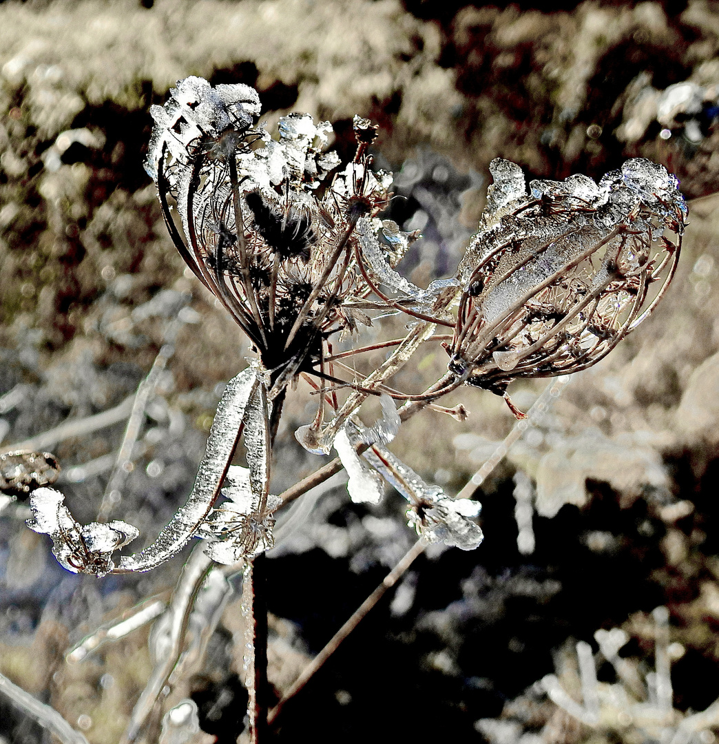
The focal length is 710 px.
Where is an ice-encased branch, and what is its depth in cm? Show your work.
Location: (186, 519)
Edges: (63, 565), (266, 416)
Span in the image = √((266 - 63)² + (565 - 416)²) = 252 px
Physical span ≈ 3.6 cm
Distance from the camera = focal length × physical span / span in the image = 710 × 3.6 / 252 = 10.1 cm
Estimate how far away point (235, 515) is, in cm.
10.2
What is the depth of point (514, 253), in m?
0.098
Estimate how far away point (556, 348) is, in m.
0.103
